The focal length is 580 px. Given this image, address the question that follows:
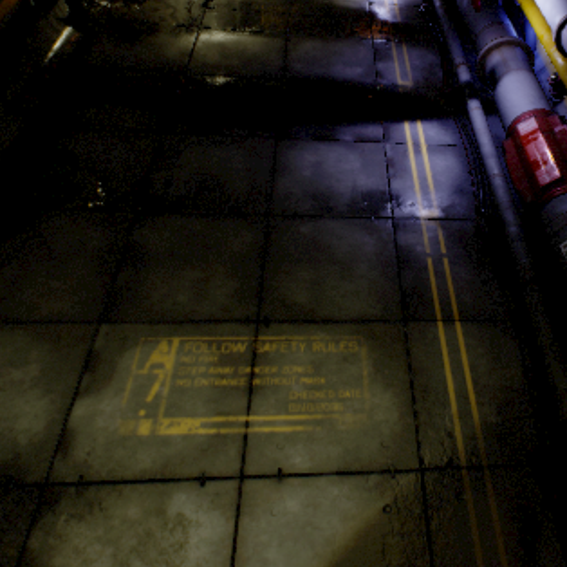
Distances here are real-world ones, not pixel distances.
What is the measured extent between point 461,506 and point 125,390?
121 inches

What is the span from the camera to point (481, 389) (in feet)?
18.3

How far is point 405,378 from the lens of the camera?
5.69 m

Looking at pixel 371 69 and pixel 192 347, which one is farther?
pixel 371 69

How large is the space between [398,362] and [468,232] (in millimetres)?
2050

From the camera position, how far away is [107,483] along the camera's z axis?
529cm

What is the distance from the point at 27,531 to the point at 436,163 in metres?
5.76

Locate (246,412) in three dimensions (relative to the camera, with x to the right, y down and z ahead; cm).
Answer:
(-26, 109, 558)

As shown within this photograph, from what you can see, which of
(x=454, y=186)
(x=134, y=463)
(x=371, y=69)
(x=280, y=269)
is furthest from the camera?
(x=371, y=69)

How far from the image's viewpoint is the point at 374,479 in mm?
5156

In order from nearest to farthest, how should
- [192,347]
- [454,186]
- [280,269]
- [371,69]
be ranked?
1. [192,347]
2. [280,269]
3. [454,186]
4. [371,69]

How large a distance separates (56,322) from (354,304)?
2.89 meters

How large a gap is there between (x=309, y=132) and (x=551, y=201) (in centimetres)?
350

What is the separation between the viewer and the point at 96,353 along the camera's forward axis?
6.01 m

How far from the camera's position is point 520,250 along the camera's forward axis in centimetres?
623

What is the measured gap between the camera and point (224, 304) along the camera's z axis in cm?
629

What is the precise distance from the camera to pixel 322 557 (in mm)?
4847

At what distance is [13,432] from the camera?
5.59 meters

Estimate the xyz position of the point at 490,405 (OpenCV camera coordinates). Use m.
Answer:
(1.99, 1.13, 5.48)

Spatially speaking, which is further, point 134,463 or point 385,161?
point 385,161

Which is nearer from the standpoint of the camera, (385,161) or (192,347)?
(192,347)

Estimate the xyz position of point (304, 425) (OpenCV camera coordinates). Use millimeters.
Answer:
(245, 1205, 5472)

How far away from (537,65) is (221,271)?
6648mm
